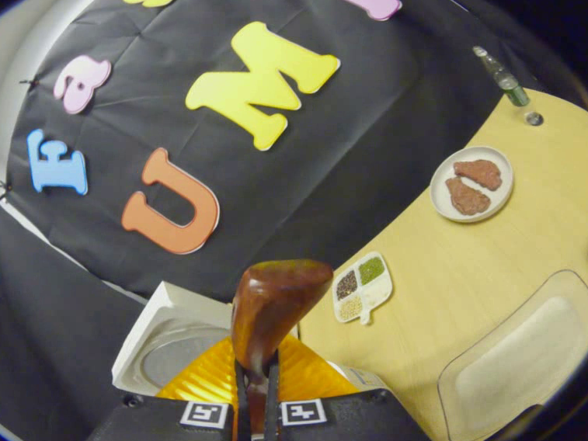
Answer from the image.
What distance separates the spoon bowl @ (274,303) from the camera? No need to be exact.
75 millimetres
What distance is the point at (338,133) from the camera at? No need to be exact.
598 millimetres
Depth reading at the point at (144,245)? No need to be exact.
697 millimetres
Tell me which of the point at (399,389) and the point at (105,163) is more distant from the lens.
the point at (105,163)
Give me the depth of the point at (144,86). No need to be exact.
525 millimetres
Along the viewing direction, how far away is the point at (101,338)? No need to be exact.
599 millimetres
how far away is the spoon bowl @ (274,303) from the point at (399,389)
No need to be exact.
397 millimetres
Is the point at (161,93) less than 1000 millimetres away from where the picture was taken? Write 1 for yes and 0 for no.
1
